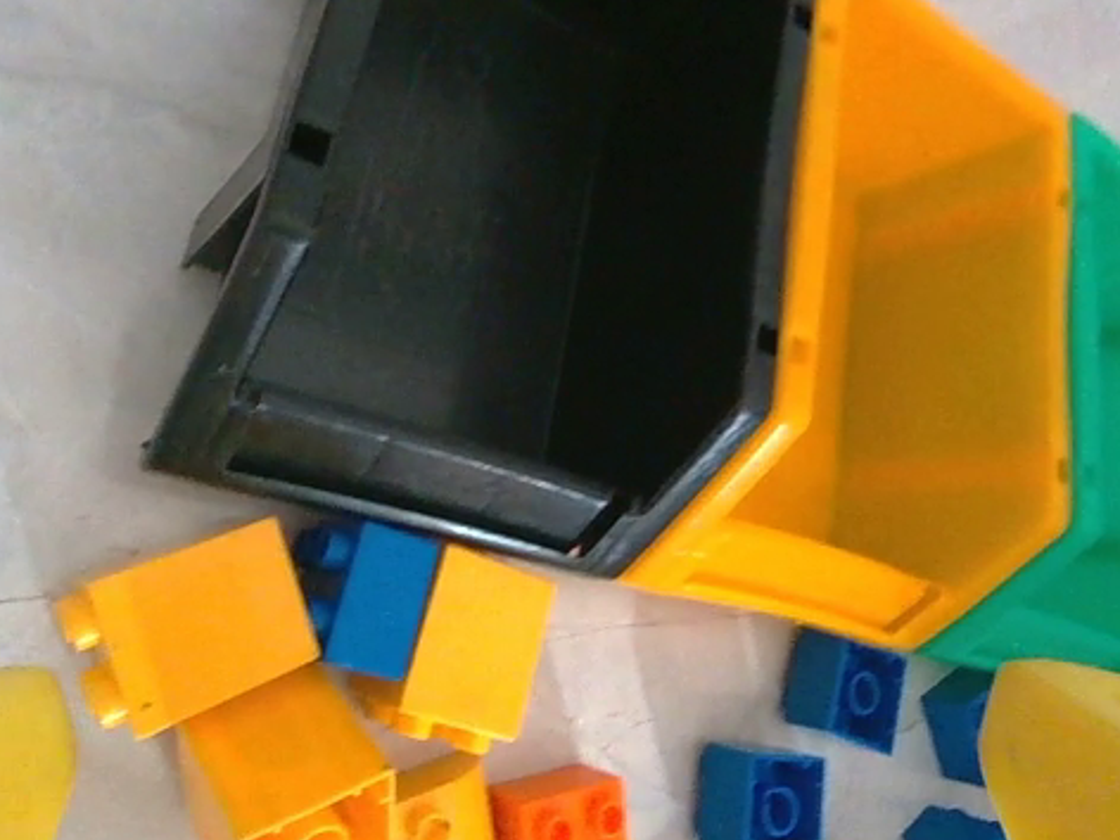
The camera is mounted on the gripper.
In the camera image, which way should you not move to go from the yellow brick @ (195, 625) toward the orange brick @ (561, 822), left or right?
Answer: Left.
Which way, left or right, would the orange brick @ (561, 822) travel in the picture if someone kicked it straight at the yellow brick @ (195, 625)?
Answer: Left.
